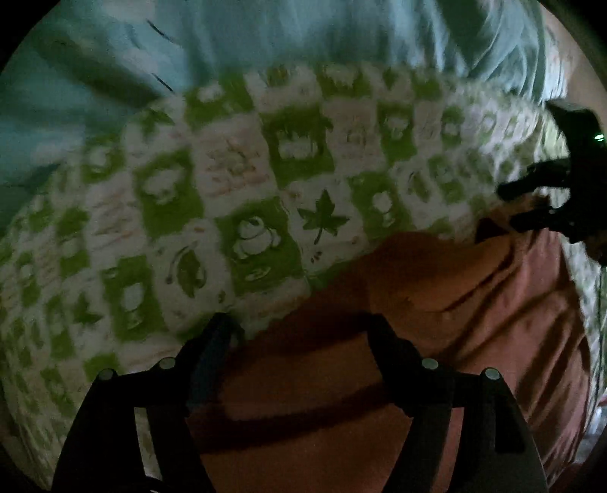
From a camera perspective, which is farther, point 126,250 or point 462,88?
point 462,88

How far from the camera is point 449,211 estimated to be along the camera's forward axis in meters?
0.138

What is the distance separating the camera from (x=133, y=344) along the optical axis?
0.307 ft

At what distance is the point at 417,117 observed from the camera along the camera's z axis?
0.131 meters

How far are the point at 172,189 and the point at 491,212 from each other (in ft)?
0.796

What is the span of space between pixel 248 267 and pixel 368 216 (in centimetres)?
6.8

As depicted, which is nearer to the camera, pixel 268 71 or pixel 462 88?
pixel 268 71

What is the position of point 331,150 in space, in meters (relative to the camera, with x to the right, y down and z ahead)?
(0.018, -0.056, 0.117)

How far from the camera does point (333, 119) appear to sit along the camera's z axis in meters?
0.114

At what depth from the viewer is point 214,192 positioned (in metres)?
0.107

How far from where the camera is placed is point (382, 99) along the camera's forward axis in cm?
11.8

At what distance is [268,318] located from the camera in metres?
0.110

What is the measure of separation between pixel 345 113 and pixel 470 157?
0.477ft

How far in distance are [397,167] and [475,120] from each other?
5.32 inches

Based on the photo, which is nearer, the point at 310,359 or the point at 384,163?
the point at 310,359

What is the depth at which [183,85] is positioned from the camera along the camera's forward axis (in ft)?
0.317

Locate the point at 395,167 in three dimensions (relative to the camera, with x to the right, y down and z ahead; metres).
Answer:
(0.060, -0.054, 0.130)

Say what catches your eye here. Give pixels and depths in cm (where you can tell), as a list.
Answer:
- rust-orange garment [436,341]: 11.9 cm
- light blue sheet [303,38]
- green-and-white checked blanket [265,197]: 11.2 cm
